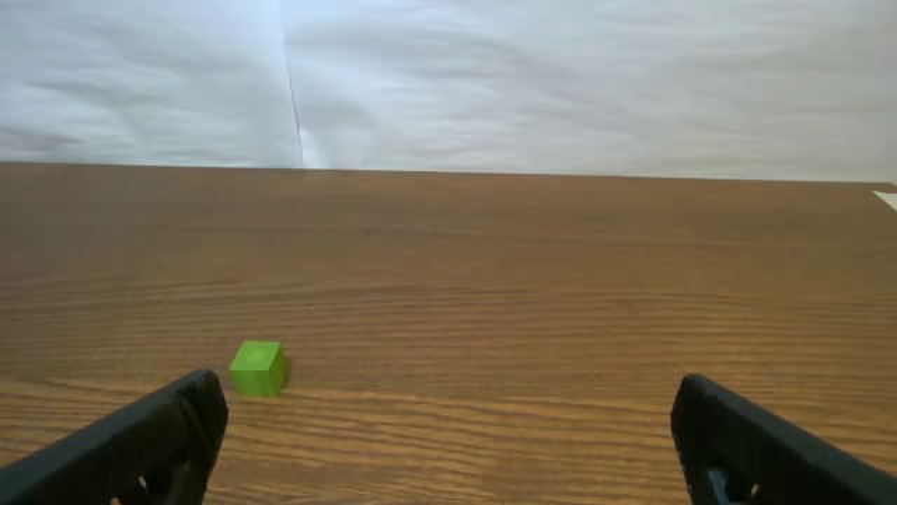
The green cube has a width of 3.6 cm.
